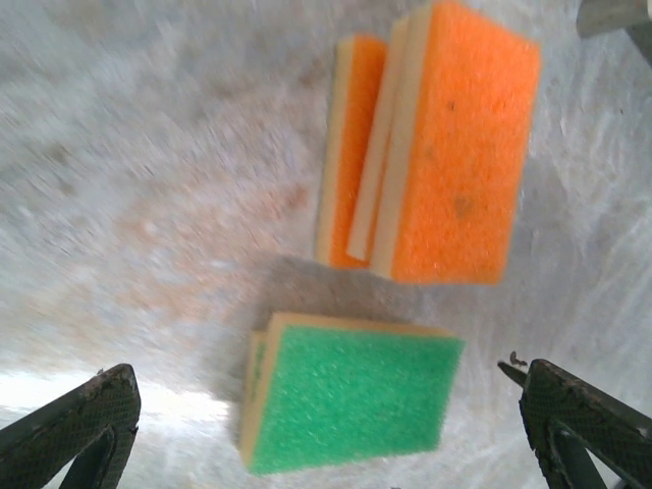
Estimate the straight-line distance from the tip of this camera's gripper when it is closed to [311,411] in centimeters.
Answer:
9.7

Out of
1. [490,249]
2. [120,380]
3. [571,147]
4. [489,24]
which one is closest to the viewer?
[120,380]

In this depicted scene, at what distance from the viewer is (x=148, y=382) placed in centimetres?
18.4

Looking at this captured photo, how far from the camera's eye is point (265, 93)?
0.621 feet

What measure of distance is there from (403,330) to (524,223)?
0.510 feet

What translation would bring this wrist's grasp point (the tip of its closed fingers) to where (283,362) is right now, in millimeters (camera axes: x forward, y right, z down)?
(77, -19, 17)

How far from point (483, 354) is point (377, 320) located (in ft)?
0.37

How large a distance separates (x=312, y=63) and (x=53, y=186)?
0.13 m

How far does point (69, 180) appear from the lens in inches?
6.15

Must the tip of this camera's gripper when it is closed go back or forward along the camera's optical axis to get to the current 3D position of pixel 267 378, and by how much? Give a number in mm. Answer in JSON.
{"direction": "forward", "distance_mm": 78}

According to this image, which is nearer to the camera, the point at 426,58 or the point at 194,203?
the point at 426,58

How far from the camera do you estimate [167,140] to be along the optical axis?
172 mm

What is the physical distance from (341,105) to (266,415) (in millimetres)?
149

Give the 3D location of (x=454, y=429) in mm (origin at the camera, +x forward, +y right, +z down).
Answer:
(305, 100, 141)

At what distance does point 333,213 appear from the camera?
0.20 m

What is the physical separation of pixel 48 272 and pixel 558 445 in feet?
0.59

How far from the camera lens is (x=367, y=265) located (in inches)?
8.26

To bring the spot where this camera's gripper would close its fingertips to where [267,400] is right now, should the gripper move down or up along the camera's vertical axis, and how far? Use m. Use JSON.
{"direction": "down", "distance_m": 0.034}

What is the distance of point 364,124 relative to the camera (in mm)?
196

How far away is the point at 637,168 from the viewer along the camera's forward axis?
37.8 cm

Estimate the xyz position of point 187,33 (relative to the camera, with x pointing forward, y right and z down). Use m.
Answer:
(0.168, -0.058, -0.091)

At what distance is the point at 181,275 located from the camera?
18.4cm

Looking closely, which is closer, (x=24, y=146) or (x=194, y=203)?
(x=24, y=146)

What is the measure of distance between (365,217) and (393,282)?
74 millimetres

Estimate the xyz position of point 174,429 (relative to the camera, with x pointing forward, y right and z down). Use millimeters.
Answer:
(194, -74, 90)

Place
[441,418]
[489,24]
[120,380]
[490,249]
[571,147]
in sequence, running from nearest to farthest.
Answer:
[120,380] < [489,24] < [490,249] < [441,418] < [571,147]

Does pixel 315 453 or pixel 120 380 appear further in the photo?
pixel 315 453
